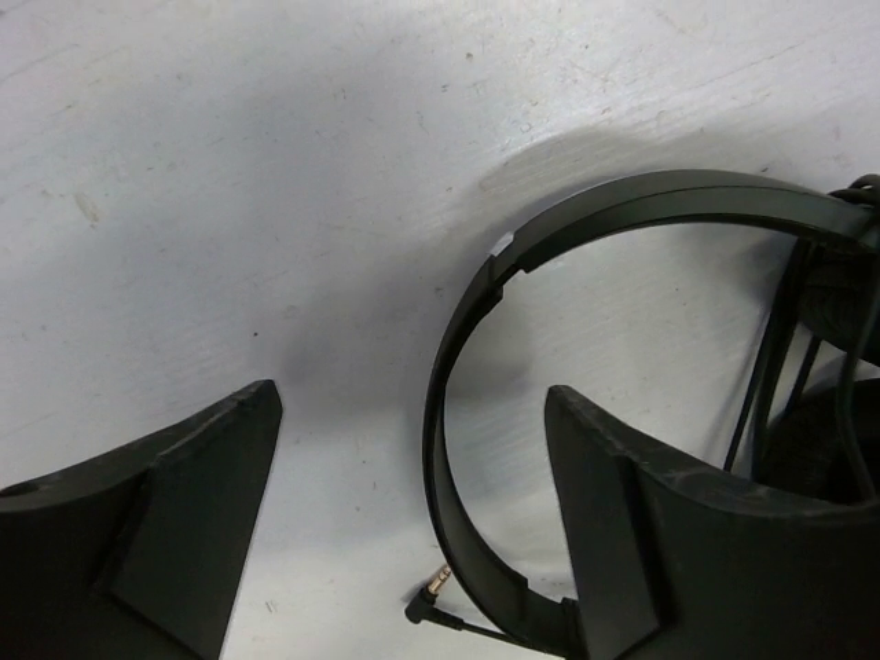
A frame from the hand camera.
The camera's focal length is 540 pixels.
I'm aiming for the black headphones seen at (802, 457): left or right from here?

right

